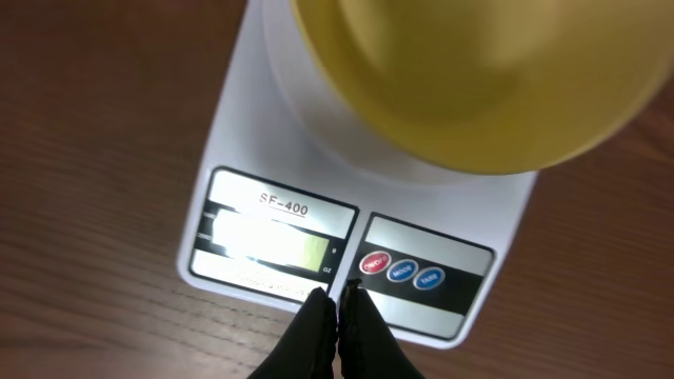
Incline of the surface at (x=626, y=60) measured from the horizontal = 61 deg
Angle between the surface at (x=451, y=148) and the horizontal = 70 deg
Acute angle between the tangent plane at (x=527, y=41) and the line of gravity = 64 deg
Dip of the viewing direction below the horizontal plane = 81 deg
